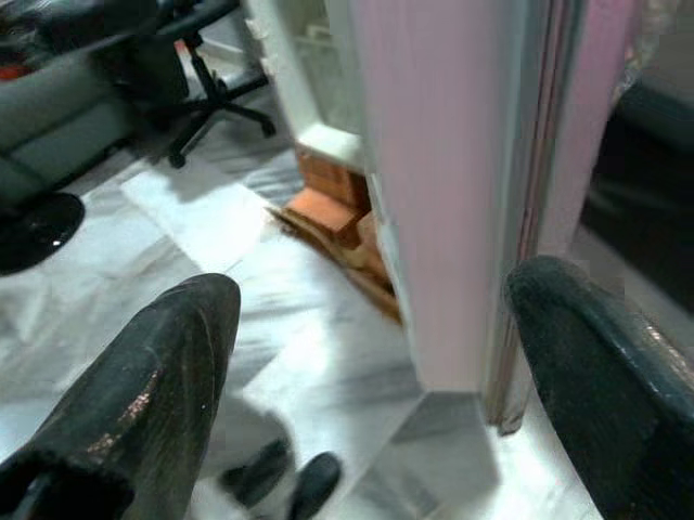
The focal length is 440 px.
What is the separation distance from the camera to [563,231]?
11.88 inches

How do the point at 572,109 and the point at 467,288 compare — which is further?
the point at 467,288

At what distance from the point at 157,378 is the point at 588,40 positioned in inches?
9.62

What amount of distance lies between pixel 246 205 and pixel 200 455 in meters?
1.256

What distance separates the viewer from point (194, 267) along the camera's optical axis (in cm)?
117.4

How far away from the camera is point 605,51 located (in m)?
0.215

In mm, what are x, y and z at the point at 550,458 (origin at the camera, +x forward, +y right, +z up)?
(705, 338, -331)

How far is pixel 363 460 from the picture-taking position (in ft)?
2.519

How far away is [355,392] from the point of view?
847 millimetres

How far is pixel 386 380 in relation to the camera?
84.7cm

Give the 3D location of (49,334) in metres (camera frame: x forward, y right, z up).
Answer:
(1.142, -0.772, -0.205)

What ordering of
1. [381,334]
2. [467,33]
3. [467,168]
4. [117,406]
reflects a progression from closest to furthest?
[117,406]
[467,33]
[467,168]
[381,334]

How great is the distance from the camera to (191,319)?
3.00 inches

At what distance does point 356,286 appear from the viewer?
998 mm

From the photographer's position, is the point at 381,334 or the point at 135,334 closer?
the point at 135,334

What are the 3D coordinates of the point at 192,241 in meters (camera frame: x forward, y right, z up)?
(1.248, -0.432, 0.044)

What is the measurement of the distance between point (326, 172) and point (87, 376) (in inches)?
41.09

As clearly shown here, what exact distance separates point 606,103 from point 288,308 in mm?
841

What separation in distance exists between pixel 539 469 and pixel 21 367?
1.192 meters

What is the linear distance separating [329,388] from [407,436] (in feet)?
0.580

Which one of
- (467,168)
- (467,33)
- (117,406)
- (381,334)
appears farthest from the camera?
(381,334)

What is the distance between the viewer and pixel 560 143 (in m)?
0.258
